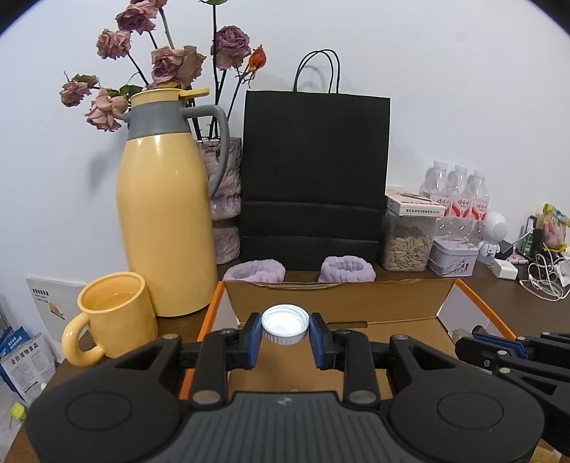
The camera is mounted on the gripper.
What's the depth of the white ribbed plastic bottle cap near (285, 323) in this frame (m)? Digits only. 0.138
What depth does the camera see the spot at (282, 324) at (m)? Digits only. 0.138
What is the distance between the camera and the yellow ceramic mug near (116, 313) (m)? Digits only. 0.244
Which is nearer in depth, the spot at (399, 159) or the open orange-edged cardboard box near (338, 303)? open orange-edged cardboard box near (338, 303)
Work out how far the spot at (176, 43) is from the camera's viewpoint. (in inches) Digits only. 16.2
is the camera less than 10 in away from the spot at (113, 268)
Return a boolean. false
